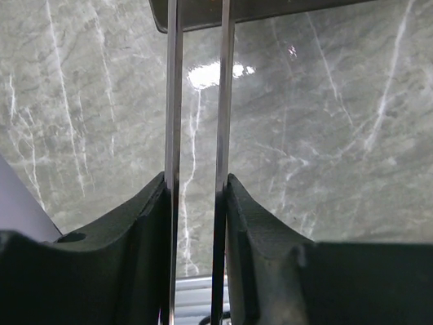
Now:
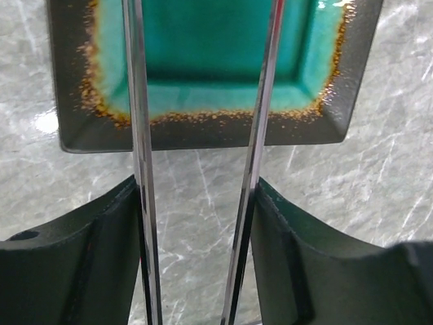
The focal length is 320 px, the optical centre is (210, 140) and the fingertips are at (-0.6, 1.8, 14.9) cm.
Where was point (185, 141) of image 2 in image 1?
[291, 3]
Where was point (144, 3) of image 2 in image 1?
out of view
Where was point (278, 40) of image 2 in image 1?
out of view
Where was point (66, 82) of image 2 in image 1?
out of view
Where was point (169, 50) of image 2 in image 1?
out of view
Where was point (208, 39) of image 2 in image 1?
out of view
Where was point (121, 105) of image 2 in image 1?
out of view
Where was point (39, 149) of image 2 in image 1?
[146, 42]
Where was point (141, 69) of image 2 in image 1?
out of view
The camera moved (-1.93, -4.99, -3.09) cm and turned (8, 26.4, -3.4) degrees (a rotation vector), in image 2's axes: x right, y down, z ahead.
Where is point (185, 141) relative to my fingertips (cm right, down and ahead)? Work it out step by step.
Same point in image 1: (291, 3)
Lens distortion: small
Without the rotation = (291, 3) rotated by (-8, -26.4, 3.4) degrees = (147, 56)
Parallax in y = 56 - 141 = -85 px
Pixels from centre = 56 - 140 = -84 px
Depth = (focal length × move down - pixels from centre × move ahead) / parallax = (320 × (-4.99) - (-84) × (-3.09)) / (-85) = (-1596.8 - 259.56) / (-85) = -1856.36 / (-85) = 21.8 cm
Right of the camera = (x - centre x) × depth / focal length = (185 - 210) × 21.8 / 320 = -1.7 cm
Down from the camera = (y - centre y) × depth / focal length = (141 - 140) × 21.8 / 320 = 0.1 cm
Offset = (right, down, depth) - fingertips = (-1.7, 0.1, 21.8) - (-0.6, 1.8, 14.9) = (-1.1, -1.7, 6.9) cm
Between the fingers? no
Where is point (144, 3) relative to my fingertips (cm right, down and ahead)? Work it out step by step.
Same point in image 1: out of view, so can't triangulate
Estimated depth ≈ 18.8 cm
Right of the camera = (x - centre x) × depth / focal length = (144 - 210) × 18.8 / 320 = -3.9 cm
Down from the camera = (y - centre y) × depth / focal length = (3 - 140) × 18.8 / 320 = -8.0 cm
Offset = (right, down, depth) - fingertips = (-3.9, -8.0, 18.8) - (-0.6, 1.8, 14.9) = (-3.3, -9.8, 3.9) cm
Between the fingers? no
